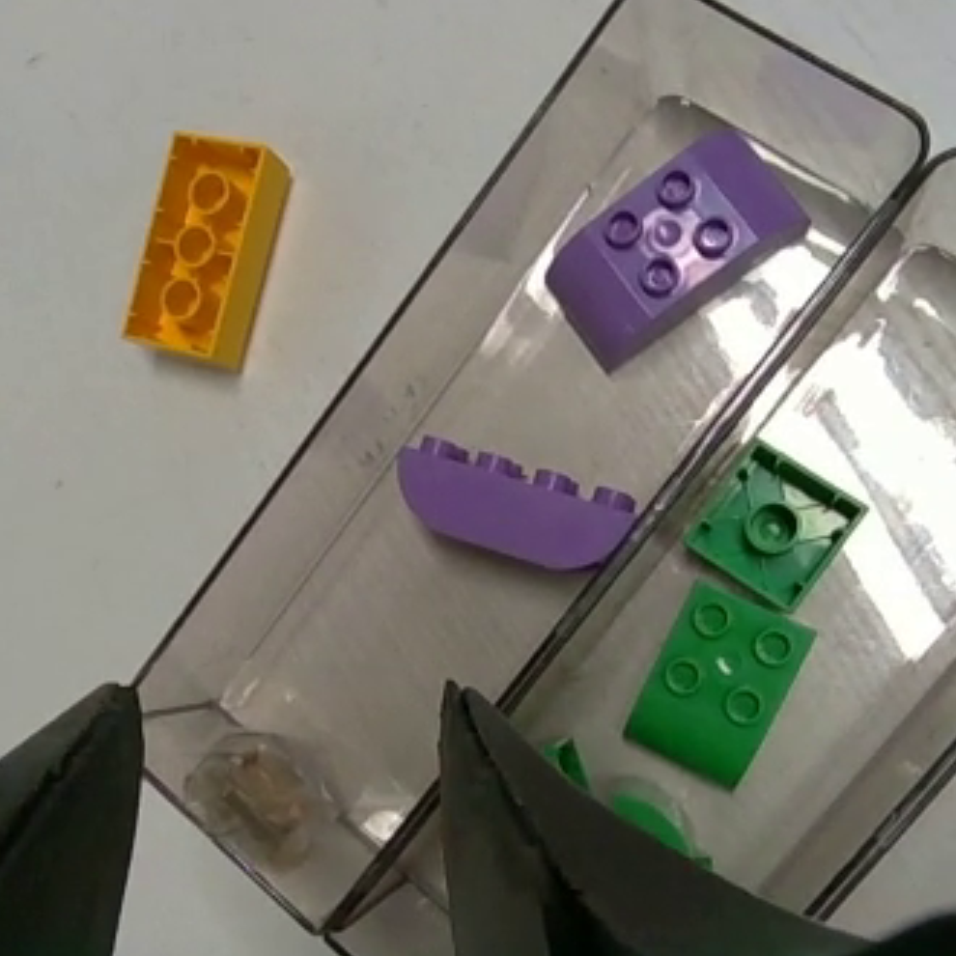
Q1. Which one's closer to my fingers, the green brick at column 719, row 685 or the purple brick at column 714, row 210? Reply in plain English.
A1. It would be the green brick.

Q2. gap between jaw tips and the orange-yellow lego in cm? No need to be exact. Reply in plain English.
A2. Close to 23 centimeters.

